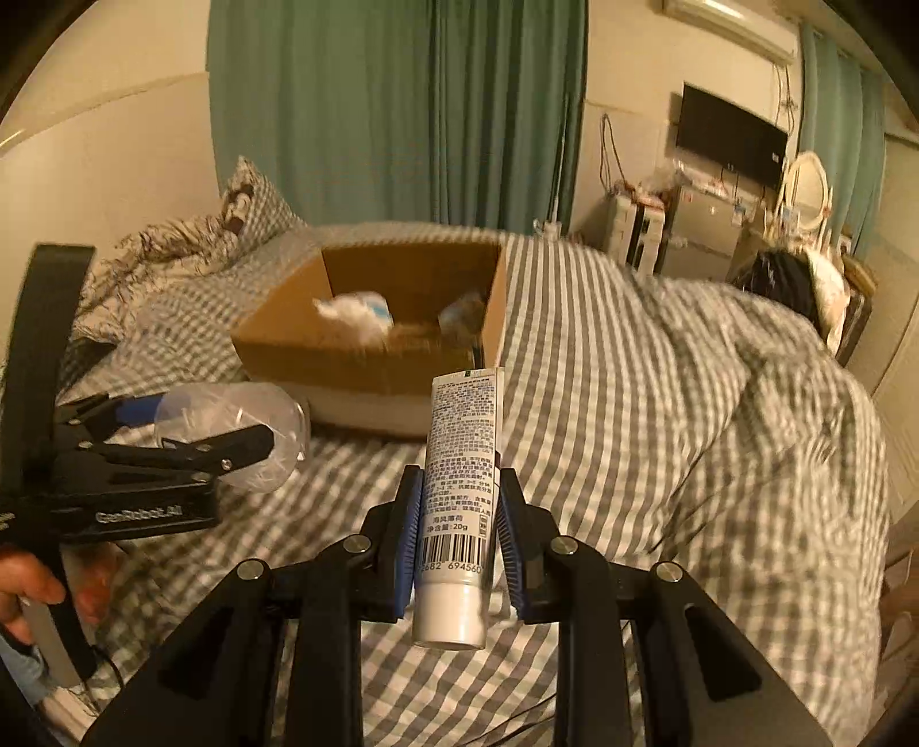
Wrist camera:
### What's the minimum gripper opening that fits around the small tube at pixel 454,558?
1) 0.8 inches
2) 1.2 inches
1

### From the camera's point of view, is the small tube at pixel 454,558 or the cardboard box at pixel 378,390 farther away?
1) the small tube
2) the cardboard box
2

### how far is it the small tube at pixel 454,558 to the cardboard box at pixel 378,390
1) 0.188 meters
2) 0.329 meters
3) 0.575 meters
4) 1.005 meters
1

